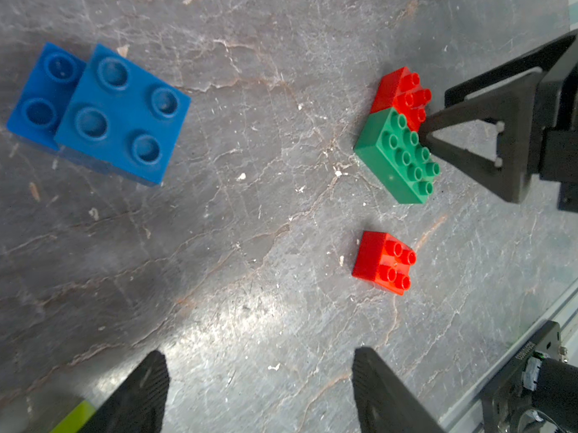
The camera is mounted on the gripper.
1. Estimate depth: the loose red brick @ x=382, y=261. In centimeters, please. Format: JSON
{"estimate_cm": 18.2}
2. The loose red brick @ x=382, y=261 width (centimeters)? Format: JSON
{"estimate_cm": 3.7}
